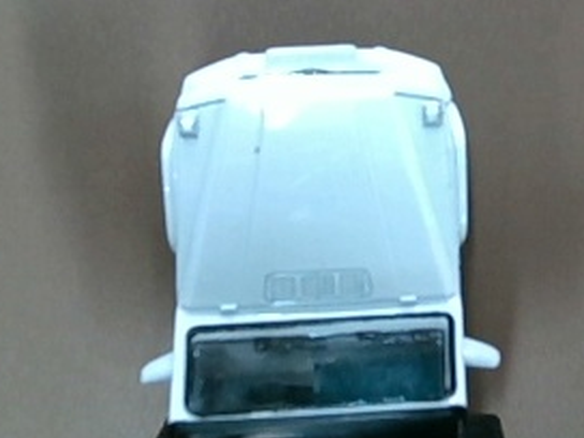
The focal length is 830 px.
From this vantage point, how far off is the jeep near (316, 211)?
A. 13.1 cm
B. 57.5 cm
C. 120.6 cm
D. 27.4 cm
A
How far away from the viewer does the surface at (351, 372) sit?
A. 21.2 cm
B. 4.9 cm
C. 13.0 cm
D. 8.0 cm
C
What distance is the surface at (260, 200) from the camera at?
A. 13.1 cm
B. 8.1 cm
A
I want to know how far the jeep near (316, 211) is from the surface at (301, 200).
0.3 cm.
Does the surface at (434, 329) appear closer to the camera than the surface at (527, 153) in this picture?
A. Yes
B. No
A
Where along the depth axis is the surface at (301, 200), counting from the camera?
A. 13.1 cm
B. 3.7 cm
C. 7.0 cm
A
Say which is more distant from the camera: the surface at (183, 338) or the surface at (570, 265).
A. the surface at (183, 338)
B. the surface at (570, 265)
B
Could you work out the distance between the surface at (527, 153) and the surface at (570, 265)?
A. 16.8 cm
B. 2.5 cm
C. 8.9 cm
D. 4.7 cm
B
